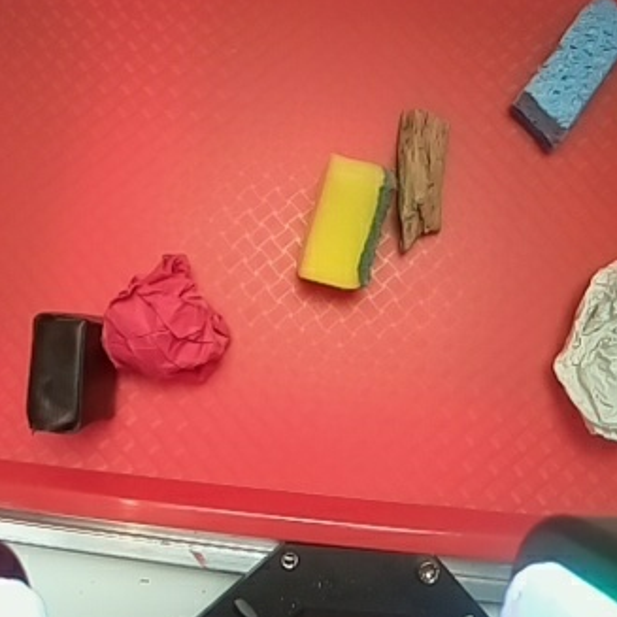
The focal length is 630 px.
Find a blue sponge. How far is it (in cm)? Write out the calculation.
Pixel: (574, 68)
Opposite edges: (551, 53), (598, 87)
Apparent size = sqrt((598 - 551)**2 + (87 - 53)**2) = 58 px
Real size ~ 2.6 cm
Distance = focal length * real size / apparent size = 630 * 2.6 / 58 = 28.2 cm
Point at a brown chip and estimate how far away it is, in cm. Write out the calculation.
Pixel: (421, 176)
Opposite edges: (416, 241), (424, 109)
Apparent size = sqrt((424 - 416)**2 + (241 - 109)**2) = 132 px
Real size ~ 5.9 cm
Distance = focal length * real size / apparent size = 630 * 5.9 / 132 = 28.2 cm
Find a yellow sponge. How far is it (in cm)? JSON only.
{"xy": [346, 227], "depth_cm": 25.9}
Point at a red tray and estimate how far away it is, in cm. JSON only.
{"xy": [248, 2], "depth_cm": 30.0}
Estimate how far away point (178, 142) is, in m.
0.290
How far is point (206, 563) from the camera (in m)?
0.267
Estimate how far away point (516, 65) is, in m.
0.288
